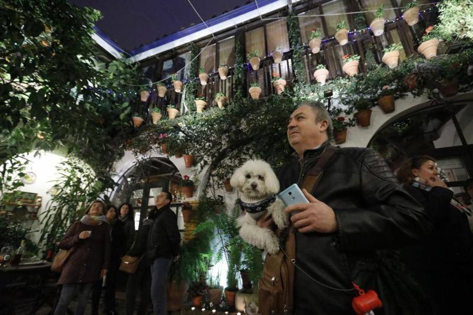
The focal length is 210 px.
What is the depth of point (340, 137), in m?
3.977
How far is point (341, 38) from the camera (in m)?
4.777
